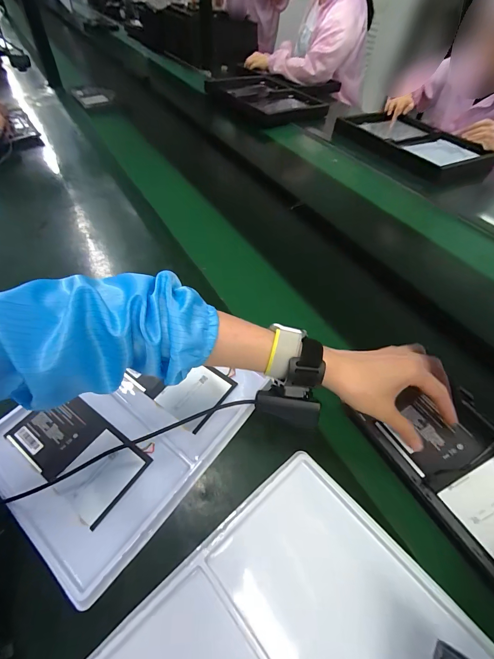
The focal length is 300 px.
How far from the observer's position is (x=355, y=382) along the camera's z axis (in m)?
0.300

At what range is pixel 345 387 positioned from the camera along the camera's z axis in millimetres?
301

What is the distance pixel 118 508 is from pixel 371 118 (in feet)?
4.610

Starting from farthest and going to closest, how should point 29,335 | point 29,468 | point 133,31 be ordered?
point 133,31, point 29,468, point 29,335

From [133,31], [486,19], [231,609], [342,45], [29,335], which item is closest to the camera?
[29,335]

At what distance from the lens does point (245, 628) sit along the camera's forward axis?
0.280 metres

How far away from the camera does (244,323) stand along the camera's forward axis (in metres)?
0.305

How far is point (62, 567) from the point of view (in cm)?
28.5

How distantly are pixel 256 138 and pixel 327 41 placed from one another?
0.661 metres

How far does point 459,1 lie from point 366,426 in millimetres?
2747

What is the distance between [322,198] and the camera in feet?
4.373

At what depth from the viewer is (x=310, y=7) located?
159.6 centimetres

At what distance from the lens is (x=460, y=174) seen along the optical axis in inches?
36.37

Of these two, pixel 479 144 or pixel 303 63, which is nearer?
pixel 479 144

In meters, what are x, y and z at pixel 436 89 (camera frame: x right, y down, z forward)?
(0.690, -0.874, 1.189)

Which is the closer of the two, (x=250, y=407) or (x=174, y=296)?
(x=174, y=296)

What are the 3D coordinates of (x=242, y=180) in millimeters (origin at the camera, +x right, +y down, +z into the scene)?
(-18, -434, 910)

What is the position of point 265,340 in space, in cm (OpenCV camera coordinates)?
(1.6, 1.2, 29.4)

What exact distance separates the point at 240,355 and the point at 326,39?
1735mm

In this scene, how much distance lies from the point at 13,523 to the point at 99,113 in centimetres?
136.6

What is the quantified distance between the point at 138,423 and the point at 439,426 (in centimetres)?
36.9

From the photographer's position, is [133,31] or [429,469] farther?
[133,31]

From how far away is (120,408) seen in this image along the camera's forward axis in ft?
1.302
